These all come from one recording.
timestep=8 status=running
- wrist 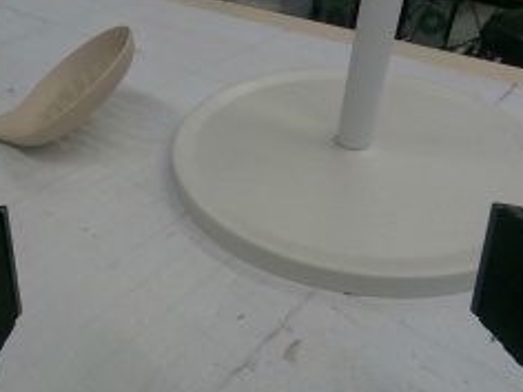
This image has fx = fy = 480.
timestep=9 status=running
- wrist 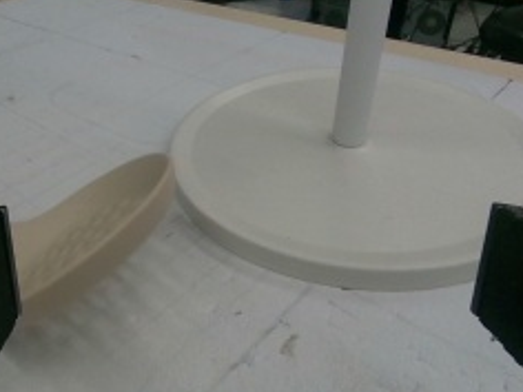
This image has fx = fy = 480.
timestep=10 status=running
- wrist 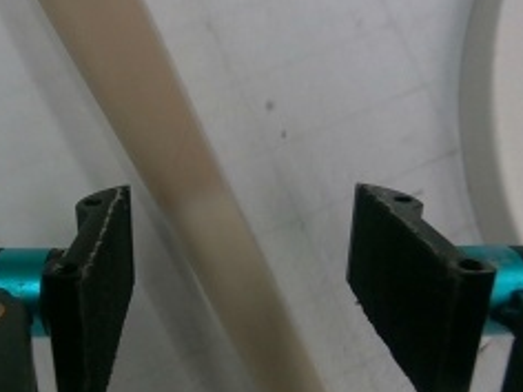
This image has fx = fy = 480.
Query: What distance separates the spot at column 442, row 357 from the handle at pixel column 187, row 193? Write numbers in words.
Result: sixty-five millimetres
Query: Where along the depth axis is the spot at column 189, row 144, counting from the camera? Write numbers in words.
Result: one hundred eighteen millimetres
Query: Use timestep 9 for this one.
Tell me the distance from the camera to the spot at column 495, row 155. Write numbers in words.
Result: two hundred seventy-six millimetres
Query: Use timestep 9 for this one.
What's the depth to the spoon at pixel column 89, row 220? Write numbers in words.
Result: two hundred eighteen millimetres
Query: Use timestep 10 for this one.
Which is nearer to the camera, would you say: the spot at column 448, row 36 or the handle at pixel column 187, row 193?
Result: the handle at pixel column 187, row 193
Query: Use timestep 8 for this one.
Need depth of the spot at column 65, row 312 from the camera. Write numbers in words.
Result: one hundred eighty-five millimetres
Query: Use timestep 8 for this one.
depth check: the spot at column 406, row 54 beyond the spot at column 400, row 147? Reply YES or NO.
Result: YES
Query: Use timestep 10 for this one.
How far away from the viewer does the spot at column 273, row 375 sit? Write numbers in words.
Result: one hundred eleven millimetres
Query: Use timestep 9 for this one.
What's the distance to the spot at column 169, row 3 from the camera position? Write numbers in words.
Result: five hundred eighty-two millimetres
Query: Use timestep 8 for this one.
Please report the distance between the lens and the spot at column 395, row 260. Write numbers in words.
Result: two hundred nine millimetres
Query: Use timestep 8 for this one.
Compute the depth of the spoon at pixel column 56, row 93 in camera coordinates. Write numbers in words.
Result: three hundred sixteen millimetres
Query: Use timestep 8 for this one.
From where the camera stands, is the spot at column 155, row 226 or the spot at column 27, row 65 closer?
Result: the spot at column 155, row 226
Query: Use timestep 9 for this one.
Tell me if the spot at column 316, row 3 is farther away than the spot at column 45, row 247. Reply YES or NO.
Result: YES
